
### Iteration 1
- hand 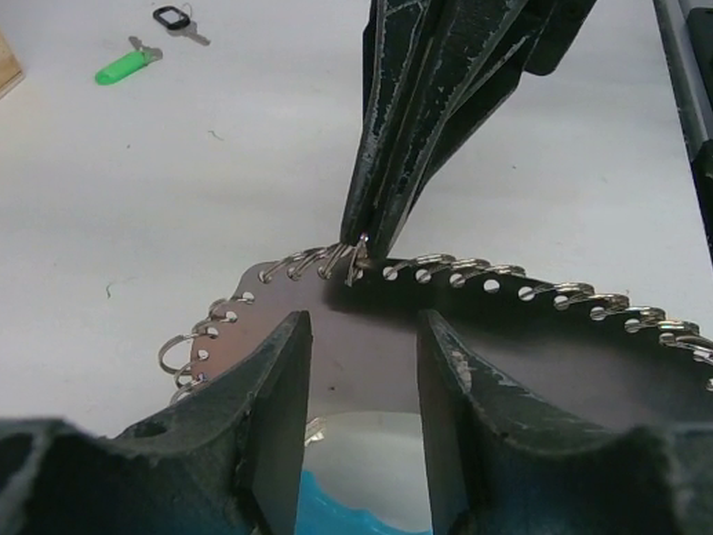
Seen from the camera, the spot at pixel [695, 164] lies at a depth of 33.2 centimeters.

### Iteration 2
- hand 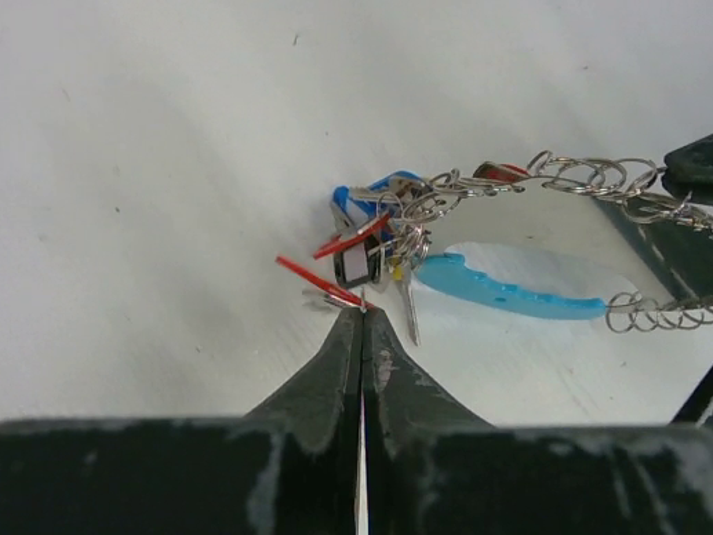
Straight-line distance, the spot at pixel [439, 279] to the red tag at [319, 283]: 5.8 centimeters.
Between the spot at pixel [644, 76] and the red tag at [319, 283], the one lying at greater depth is the spot at pixel [644, 76].

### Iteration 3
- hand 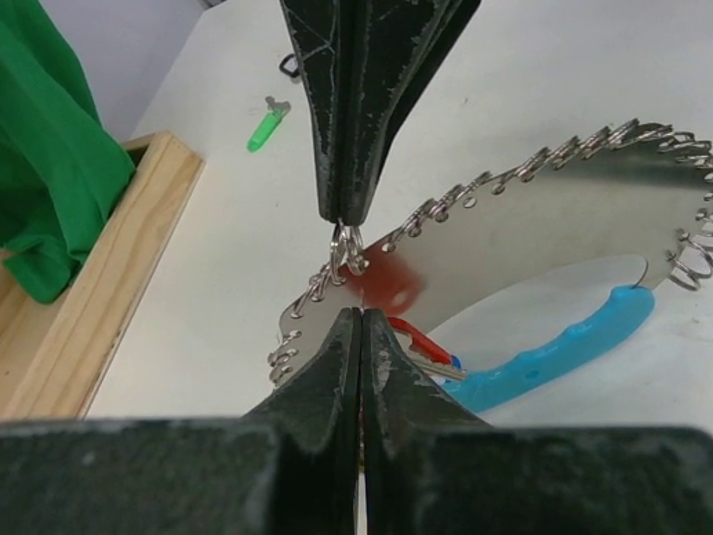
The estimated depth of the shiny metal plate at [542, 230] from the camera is 17.4 centimeters.
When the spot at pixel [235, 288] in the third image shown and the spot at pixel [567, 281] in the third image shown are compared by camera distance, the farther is the spot at pixel [235, 288] in the third image shown.
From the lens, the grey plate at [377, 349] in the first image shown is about 17.3 centimeters away.
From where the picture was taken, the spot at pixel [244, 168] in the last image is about 49.7 centimeters away.
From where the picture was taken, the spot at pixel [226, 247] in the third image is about 45.0 centimeters away.
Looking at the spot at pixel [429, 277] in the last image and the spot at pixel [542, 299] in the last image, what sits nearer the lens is the spot at pixel [429, 277] in the last image.
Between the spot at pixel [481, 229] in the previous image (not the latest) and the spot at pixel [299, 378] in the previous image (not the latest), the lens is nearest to the spot at pixel [299, 378] in the previous image (not the latest).
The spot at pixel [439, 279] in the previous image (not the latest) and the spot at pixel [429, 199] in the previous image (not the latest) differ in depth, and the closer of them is the spot at pixel [429, 199] in the previous image (not the latest).
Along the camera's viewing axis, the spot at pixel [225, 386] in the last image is 36.7 centimeters out.
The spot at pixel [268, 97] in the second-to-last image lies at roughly 28.2 centimeters from the camera.
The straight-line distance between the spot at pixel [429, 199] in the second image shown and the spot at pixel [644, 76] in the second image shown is 29.9 centimeters.
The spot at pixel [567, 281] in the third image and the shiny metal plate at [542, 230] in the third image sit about 10.5 centimeters from each other.
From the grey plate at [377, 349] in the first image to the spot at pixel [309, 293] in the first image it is 2.8 centimeters.
